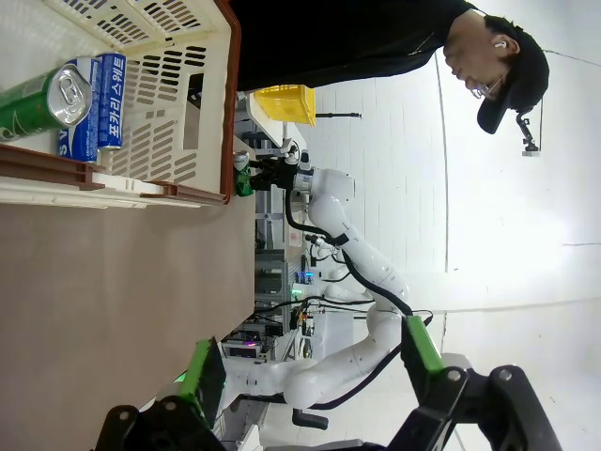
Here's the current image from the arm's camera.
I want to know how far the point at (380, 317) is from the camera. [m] 0.995 metres
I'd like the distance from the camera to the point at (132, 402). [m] 0.480 metres
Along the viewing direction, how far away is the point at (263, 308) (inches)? 116.2 inches
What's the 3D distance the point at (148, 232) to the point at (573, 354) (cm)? 577.6 centimetres
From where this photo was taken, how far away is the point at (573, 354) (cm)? 375.6 centimetres
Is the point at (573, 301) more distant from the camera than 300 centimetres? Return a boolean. true
